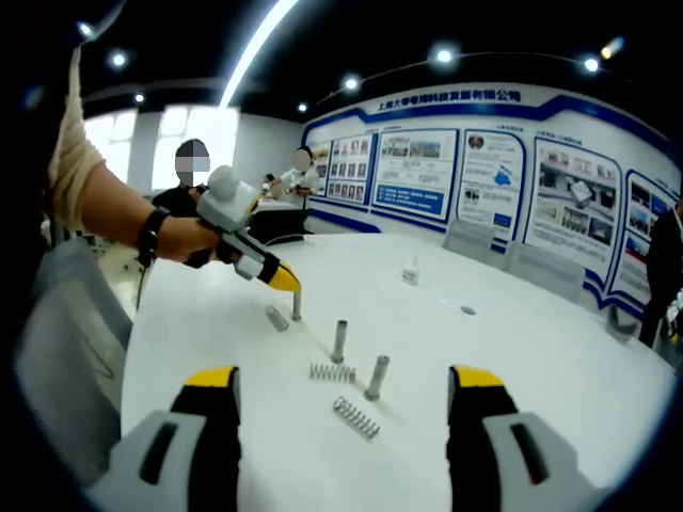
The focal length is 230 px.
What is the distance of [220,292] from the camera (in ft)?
1.213

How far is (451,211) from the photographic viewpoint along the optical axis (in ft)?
6.872

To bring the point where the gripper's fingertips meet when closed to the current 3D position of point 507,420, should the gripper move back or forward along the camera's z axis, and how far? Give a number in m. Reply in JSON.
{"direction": "back", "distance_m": 0.058}

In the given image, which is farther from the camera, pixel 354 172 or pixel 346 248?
pixel 354 172

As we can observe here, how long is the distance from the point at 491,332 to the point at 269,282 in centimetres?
39.9

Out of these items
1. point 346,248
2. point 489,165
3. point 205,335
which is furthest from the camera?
point 489,165

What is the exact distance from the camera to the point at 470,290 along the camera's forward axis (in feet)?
1.794

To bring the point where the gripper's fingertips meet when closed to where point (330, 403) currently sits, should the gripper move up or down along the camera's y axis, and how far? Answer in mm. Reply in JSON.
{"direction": "down", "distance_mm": 79}

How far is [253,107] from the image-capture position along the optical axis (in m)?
3.559

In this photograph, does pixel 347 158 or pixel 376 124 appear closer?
pixel 376 124

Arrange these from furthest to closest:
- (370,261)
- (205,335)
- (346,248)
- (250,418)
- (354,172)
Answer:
(354,172) > (346,248) > (370,261) > (205,335) > (250,418)

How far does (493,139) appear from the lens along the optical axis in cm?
155.2

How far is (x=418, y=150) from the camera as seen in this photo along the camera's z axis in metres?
2.270

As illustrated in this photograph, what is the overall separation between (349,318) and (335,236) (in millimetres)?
648

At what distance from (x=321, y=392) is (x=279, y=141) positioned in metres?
5.076

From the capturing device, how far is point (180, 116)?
2.786 metres

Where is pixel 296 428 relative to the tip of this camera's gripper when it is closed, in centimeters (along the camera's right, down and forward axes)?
(-4.8, 8.7, 3.4)

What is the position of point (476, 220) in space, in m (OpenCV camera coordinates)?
(1.282, -0.426, 1.886)

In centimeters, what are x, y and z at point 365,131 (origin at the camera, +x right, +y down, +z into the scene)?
(30.7, -196.3, 290.4)

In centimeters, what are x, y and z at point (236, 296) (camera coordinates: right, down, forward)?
(-19.8, 5.8, 37.3)

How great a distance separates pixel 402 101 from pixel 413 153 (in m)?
0.805

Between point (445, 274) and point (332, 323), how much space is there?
460mm

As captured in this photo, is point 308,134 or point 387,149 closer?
point 387,149

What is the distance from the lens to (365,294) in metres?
0.453

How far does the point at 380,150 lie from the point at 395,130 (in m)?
0.362

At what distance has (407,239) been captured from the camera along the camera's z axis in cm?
115.1

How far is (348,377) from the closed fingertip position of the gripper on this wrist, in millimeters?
127
